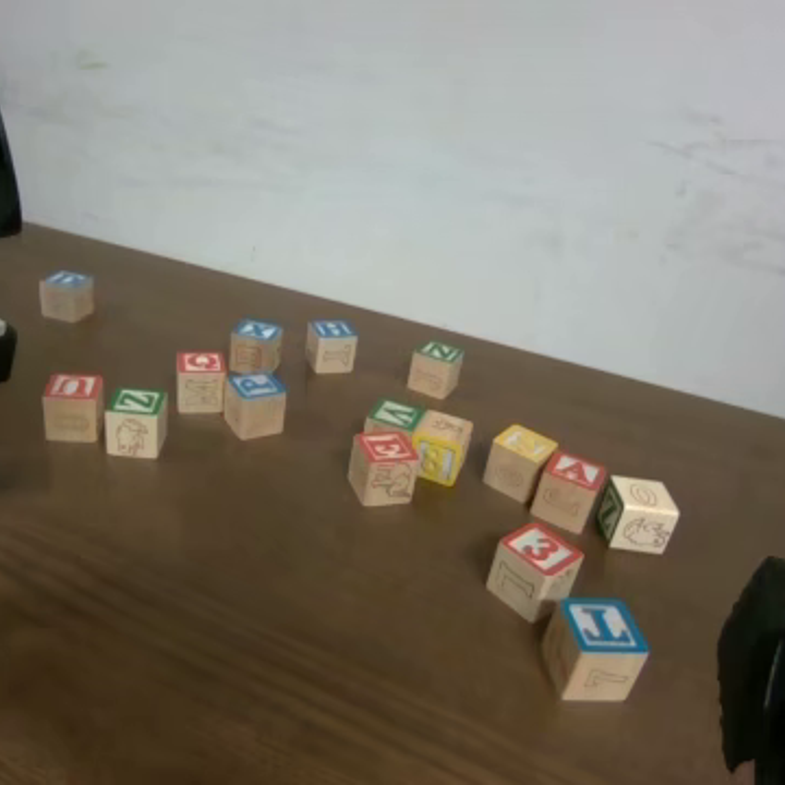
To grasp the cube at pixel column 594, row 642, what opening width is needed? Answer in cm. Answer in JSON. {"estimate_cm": 4.5}
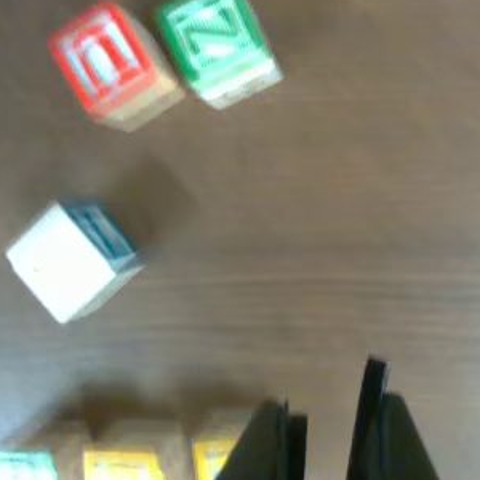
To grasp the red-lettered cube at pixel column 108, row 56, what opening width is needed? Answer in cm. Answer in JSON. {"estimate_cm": 3.4}
